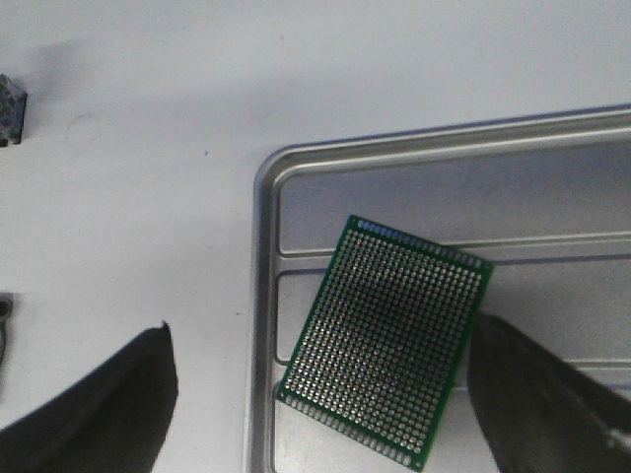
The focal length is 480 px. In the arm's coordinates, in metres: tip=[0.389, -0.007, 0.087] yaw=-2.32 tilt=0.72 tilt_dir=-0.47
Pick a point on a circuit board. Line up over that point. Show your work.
Circuit board: at (386, 340)
Spot straight below the gripper: (373, 369)
Gap right in the picture ≈ 0.006 m
Gap up in the picture ≈ 0.011 m
Picture right, in the arm's axes = (cos(yaw), sin(yaw)) = (cos(-2.32), sin(-2.32)) = (-0.681, -0.732)
Picture up, in the arm's axes = (-sin(yaw), cos(yaw)) = (0.732, -0.681)
Move = gap right · picture right + gap up · picture up = 0.006 · (-0.681, -0.732) + 0.011 · (0.732, -0.681) = (0.004, -0.012) m
Goal = tip + move = (0.389, -0.007) + (0.004, -0.012) = (0.393, -0.019) m
Length of the move = √(0.004² + (-0.012)²) = 0.013 m
Lined up before moving (within 0.02 m)? 0.013 < 0.02, so yes
